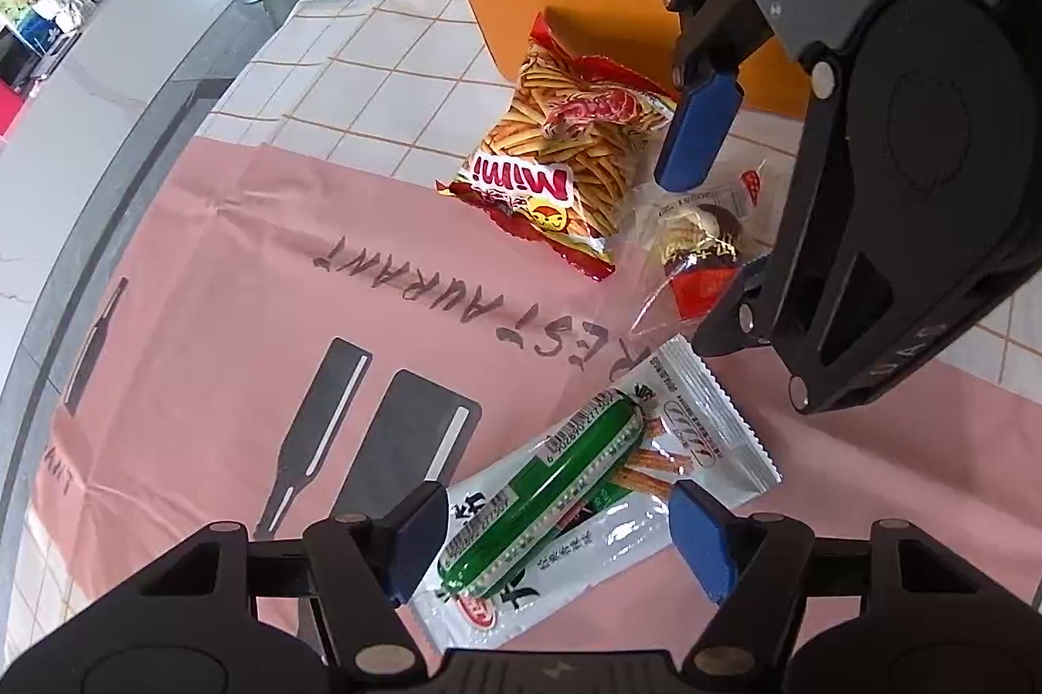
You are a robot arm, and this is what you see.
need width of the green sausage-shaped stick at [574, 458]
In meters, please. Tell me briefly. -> The green sausage-shaped stick at [574, 458] measures 0.020m across.
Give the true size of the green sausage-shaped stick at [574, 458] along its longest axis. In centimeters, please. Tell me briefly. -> At its longest, the green sausage-shaped stick at [574, 458] measures roughly 8.5cm.
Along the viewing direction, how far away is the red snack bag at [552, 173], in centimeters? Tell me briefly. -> From the viewpoint of this photo, the red snack bag at [552, 173] is 20.2cm away.
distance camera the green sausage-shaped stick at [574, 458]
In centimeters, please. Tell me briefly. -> Seen from the camera, the green sausage-shaped stick at [574, 458] lies at a depth of 17.5cm.
